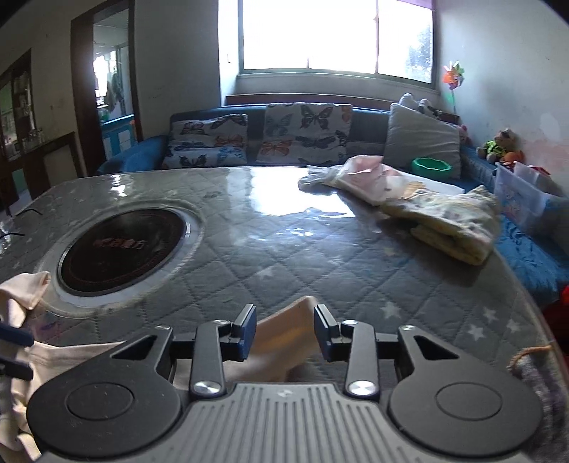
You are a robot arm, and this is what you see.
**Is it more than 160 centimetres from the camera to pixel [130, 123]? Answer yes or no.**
Yes

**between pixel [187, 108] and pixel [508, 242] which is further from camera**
Pixel [187, 108].

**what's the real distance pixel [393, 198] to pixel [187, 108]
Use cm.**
Best guess: 203 centimetres.

